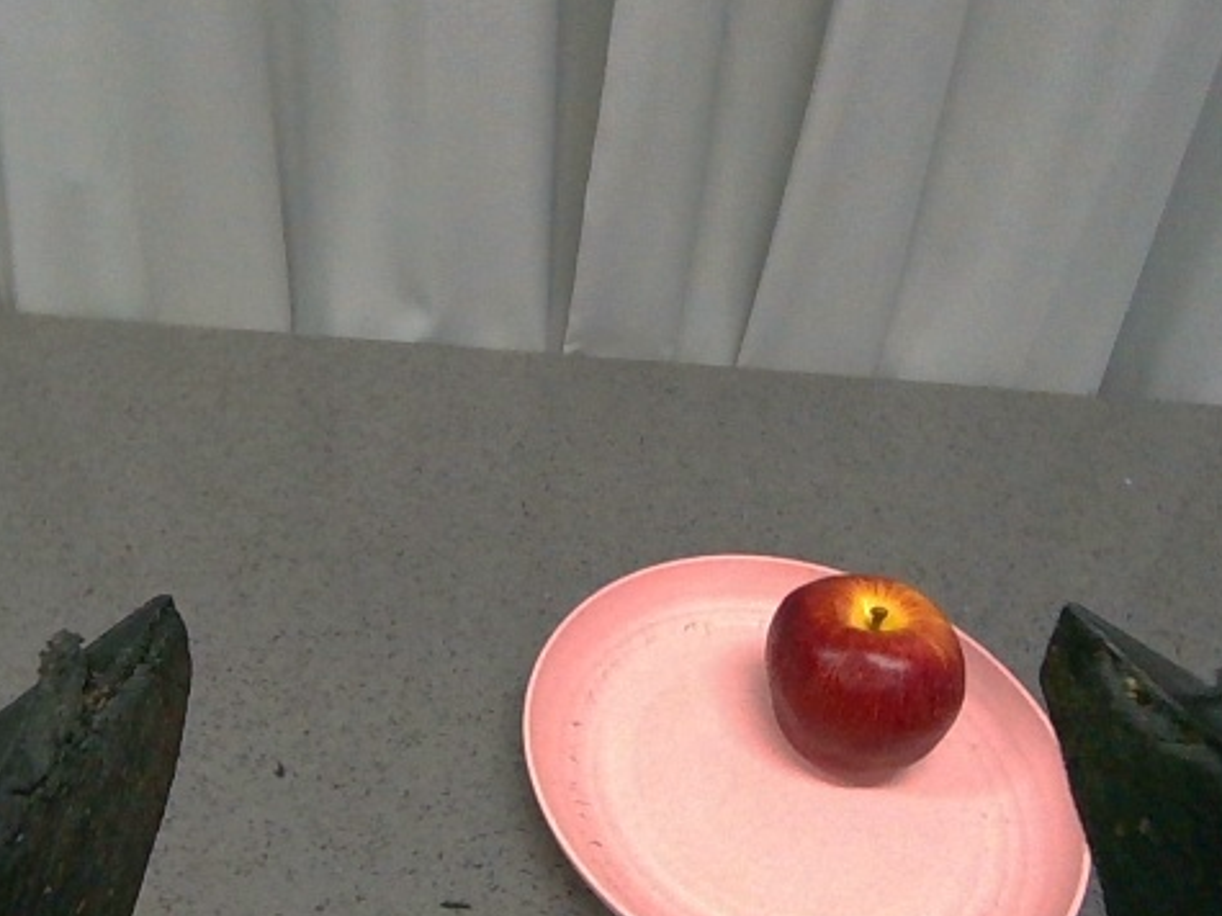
Q: To bring the apple to the middle of the view, should the viewport pan right or left?
A: right
Q: Is more or less of the plate at <911, 896> found on the photo's left half than on its right half?
A: less
